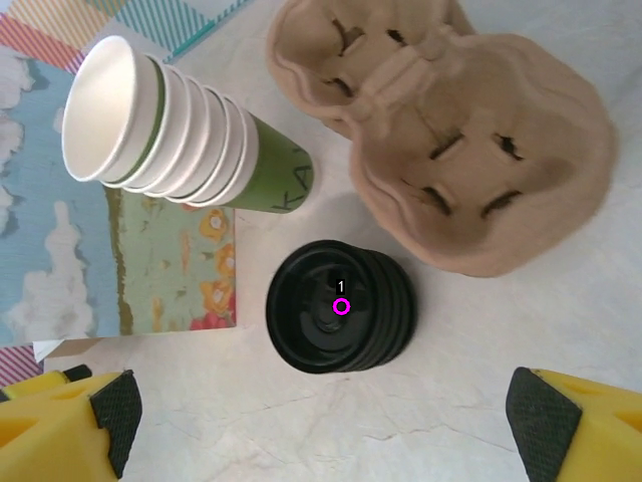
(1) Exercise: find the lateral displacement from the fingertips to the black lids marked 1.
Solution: 16 millimeters right.
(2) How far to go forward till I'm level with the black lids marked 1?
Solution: 165 millimeters.
